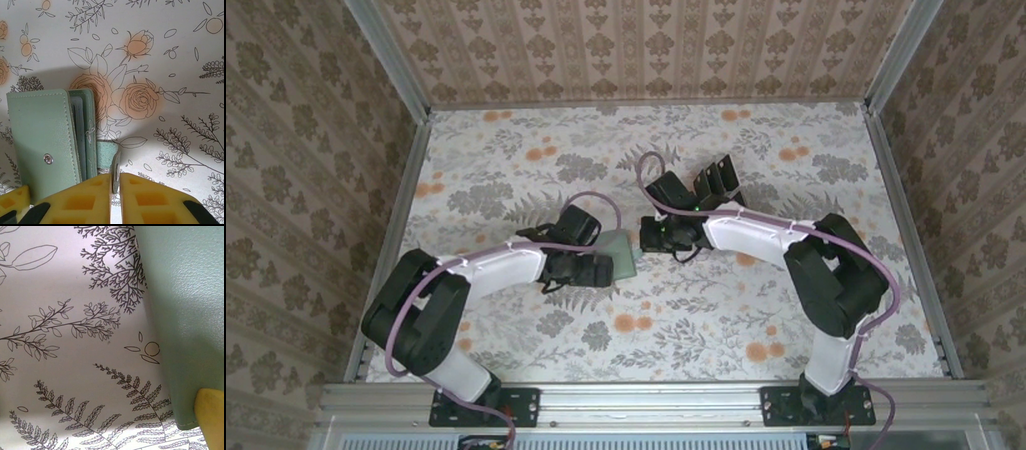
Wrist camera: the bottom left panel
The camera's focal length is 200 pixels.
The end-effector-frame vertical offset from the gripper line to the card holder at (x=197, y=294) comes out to 1.9 in up.
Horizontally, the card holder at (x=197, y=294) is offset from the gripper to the right.
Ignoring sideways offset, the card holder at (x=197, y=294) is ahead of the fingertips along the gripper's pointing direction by 0.3 in.
